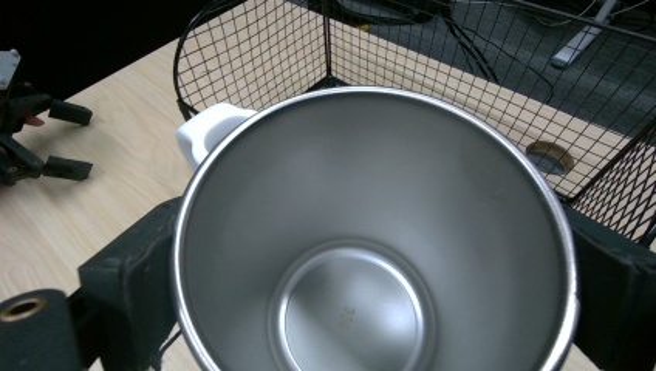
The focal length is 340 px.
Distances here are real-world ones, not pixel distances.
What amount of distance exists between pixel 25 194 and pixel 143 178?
0.13 metres

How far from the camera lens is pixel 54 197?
370mm

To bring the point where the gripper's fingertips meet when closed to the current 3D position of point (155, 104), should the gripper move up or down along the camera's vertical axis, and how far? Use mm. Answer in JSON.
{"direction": "up", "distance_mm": 116}

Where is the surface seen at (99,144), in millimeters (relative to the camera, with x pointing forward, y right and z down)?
(414, -282, -50)

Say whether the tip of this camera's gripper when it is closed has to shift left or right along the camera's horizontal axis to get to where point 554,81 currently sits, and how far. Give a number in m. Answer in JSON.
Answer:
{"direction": "right", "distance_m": 0.840}

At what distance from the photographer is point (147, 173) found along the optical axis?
15.04 inches

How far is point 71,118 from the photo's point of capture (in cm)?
42.1

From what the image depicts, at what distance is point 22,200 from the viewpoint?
0.37 m

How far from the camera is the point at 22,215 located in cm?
35.8

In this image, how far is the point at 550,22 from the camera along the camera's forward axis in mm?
1471

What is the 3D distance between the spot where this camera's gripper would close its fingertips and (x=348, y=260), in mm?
19

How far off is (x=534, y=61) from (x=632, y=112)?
372mm

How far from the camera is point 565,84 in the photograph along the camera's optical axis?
4.061 ft

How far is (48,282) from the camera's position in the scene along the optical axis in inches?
12.26

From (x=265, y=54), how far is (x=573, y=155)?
0.42 metres

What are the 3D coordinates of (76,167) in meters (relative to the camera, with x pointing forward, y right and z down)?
(0.362, -0.272, -0.019)

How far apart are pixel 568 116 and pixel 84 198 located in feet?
1.85

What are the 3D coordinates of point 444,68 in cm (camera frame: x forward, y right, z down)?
(46.4, 16.3, -16.1)

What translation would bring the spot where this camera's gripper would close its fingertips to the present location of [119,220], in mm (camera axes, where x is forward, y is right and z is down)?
(235, -224, 30)

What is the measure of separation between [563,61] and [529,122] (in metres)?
1.18

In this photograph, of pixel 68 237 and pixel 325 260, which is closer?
pixel 325 260

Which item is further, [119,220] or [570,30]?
[570,30]

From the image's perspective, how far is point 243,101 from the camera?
0.44 metres

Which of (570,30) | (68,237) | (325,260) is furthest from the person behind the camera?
(570,30)

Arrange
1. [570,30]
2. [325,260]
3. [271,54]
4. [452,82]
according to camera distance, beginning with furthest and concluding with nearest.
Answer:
1. [570,30]
2. [271,54]
3. [452,82]
4. [325,260]

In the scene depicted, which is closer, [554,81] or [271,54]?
[271,54]

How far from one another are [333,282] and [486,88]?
0.42 metres
